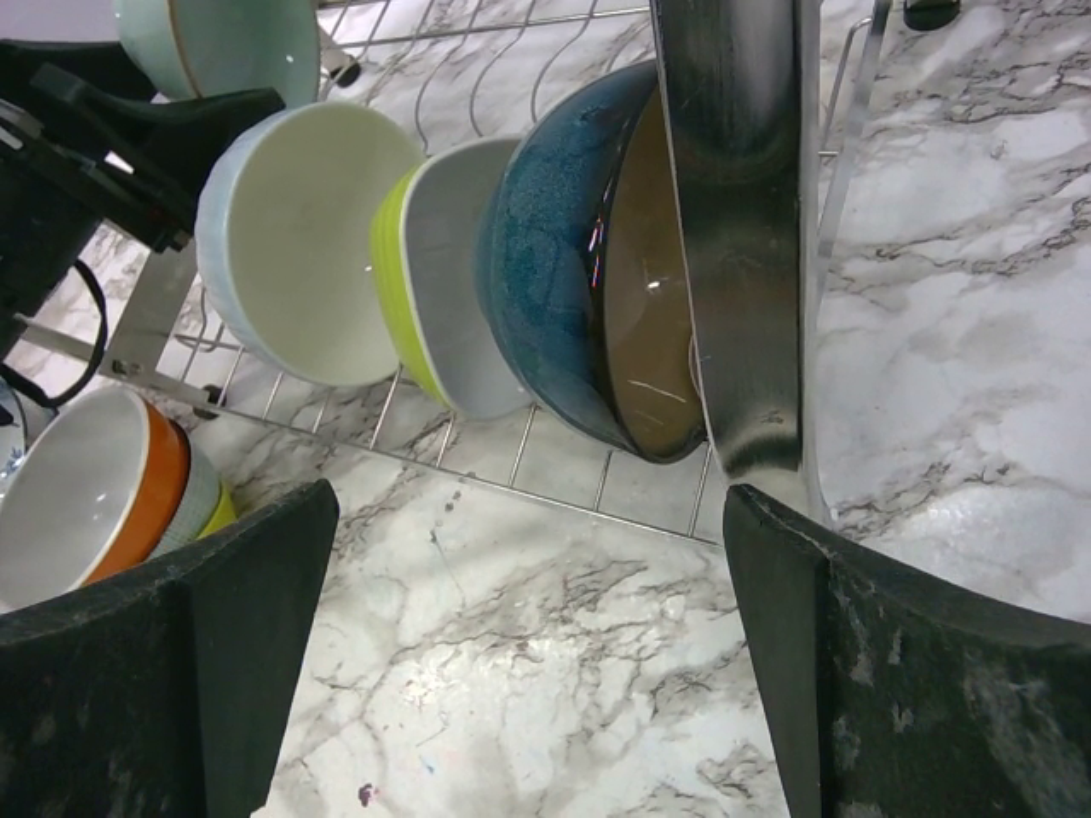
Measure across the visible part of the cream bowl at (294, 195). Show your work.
Physical size ≈ 10.9 cm
Edges: (286, 371), (320, 102)
Size in the image = √((320 - 286)² + (371 - 102)²) = 271 px
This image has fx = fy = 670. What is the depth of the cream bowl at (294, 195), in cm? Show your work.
Distance = focal length · physical size / size in the image = 670 · 10.9 / 271 = 26.9 cm
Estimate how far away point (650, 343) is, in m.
0.185
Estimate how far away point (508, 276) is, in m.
0.178
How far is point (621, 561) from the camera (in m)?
0.291
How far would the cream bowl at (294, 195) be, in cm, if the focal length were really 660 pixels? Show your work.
Distance = focal length · physical size / size in the image = 660 · 10.9 / 271 = 26.5 cm
